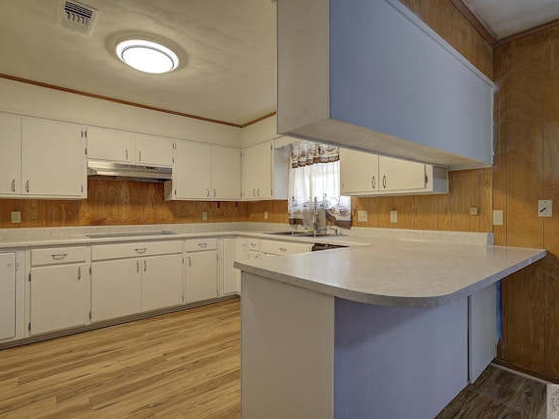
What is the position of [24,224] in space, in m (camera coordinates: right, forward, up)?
(-2.62, 3.00, -0.15)

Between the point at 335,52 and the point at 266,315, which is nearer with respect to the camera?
the point at 335,52

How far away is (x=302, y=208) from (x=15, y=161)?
3041 mm

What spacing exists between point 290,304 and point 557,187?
6.81 ft

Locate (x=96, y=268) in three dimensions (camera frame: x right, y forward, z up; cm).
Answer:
(-184, 295, -59)

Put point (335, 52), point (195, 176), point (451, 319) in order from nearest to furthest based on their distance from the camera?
1. point (335, 52)
2. point (451, 319)
3. point (195, 176)

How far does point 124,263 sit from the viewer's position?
3119 mm

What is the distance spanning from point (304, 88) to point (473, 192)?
1932mm

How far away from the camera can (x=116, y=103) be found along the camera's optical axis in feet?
11.0

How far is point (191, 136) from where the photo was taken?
3938mm

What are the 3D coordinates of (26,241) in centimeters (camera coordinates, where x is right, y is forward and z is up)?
(-230, 265, -29)

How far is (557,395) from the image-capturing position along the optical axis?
1.89 m

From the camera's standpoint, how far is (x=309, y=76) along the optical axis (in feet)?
3.93

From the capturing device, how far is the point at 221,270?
12.7 ft

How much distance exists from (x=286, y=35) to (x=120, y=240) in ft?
8.85

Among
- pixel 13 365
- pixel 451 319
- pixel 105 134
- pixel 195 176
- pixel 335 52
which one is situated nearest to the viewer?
pixel 335 52

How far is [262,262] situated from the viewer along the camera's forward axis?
1.52m

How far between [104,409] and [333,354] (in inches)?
61.4

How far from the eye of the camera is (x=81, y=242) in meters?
2.86

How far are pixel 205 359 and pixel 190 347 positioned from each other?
0.89 feet

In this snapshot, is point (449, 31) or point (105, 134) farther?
point (105, 134)

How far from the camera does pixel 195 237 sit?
3671 mm

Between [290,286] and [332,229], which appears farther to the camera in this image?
[332,229]
